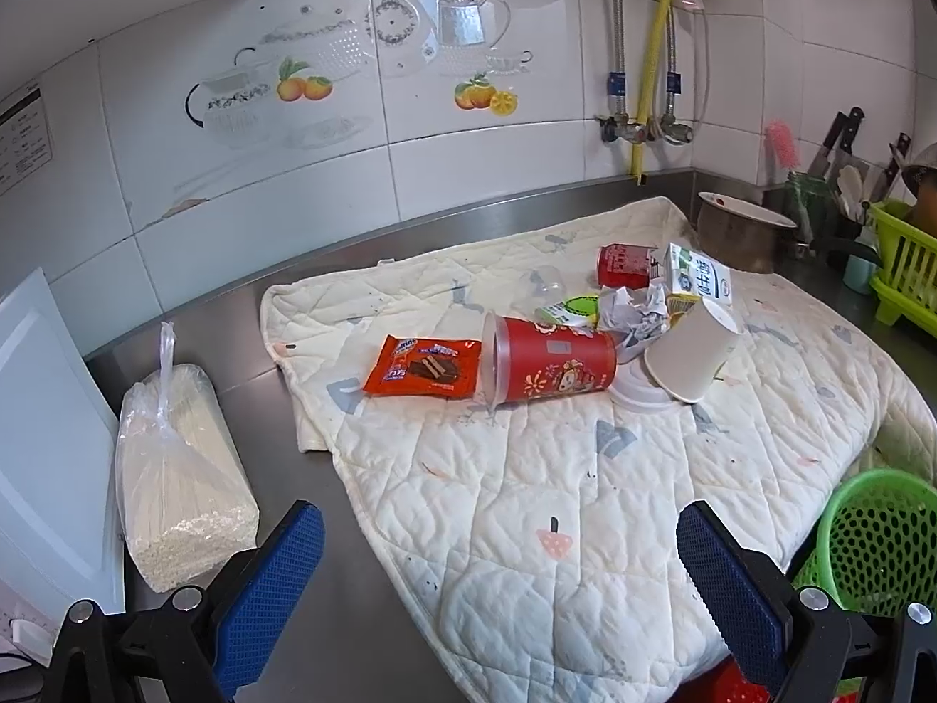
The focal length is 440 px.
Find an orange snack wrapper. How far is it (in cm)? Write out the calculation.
Position in the image: (421, 367)
Edges: (374, 366), (478, 370)
Span in the image = √((478 − 374)² + (370 − 366)²) = 104 px
True span ≈ 10.8 cm
Distance = focal length × true span / span in the image = 440 × 10.8 / 104 = 45.7 cm
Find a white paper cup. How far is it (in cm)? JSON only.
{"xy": [693, 352], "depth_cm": 36.7}
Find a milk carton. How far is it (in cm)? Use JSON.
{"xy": [699, 275], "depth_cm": 47.1}
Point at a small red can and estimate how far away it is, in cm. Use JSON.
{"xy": [625, 265], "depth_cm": 53.5}
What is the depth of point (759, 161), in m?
0.666
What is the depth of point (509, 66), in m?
0.494
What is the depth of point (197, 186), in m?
0.363
